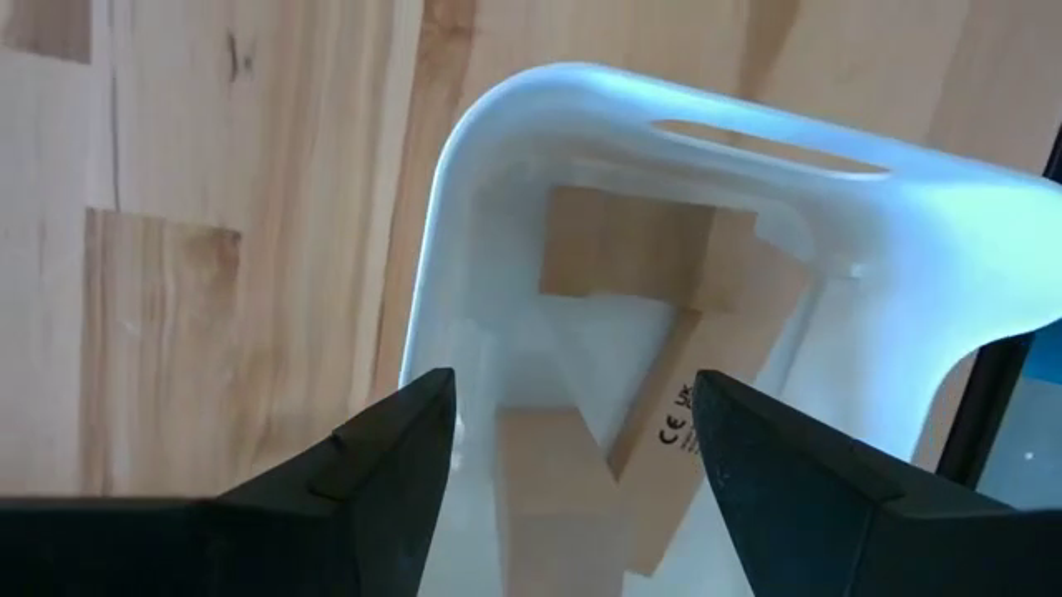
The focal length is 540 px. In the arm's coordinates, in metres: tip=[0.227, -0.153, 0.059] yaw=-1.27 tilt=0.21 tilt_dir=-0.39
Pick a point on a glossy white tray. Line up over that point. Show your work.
Glossy white tray: at (697, 141)
Spot straight below the gripper: (535, 318)
Offset right in the image ≈ 0.052 m
Offset up in the image ≈ 0.058 m
Image right, in the arm's axes = (cos(yaw), sin(yaw)) = (cos(-1.27), sin(-1.27)) = (0.296, -0.955)
Image up, in the arm's axes = (-sin(yaw), cos(yaw)) = (0.955, 0.296)
Move = offset right × image right + offset up × image up = 0.052 × (0.296, -0.955) + 0.058 × (0.955, 0.296) = (0.071, -0.032) m
New position = tip + move = (0.227, -0.153) + (0.071, -0.032) = (0.298, -0.185) m
Length of the move = √(0.071² + (-0.032)²) = 0.078 m
Lined up already (within 0.02 m)? 0.078 ≥ 0.02, so no
